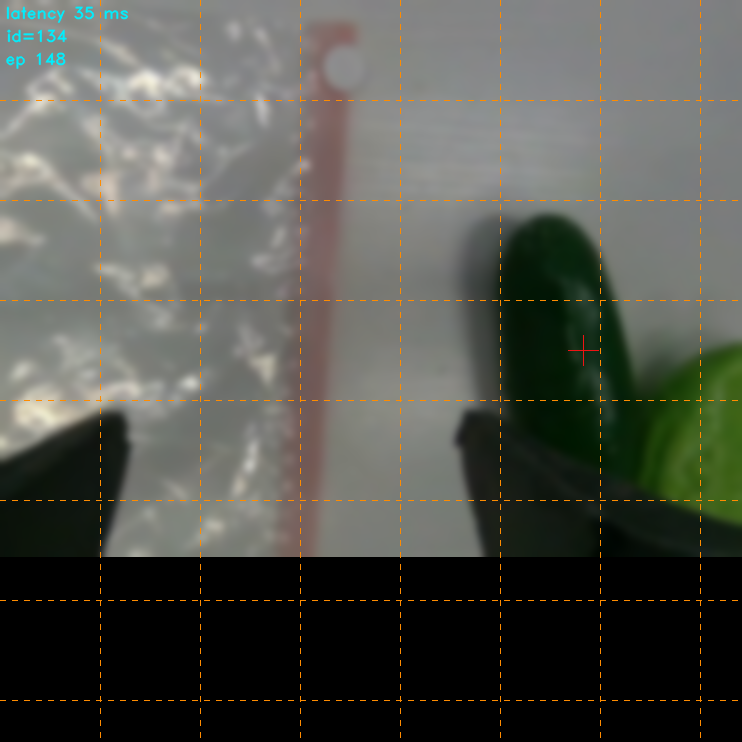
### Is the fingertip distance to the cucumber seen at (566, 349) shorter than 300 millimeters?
Yes.

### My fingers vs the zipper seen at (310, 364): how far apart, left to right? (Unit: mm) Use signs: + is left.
-3

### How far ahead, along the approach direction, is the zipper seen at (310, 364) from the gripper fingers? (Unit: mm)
78

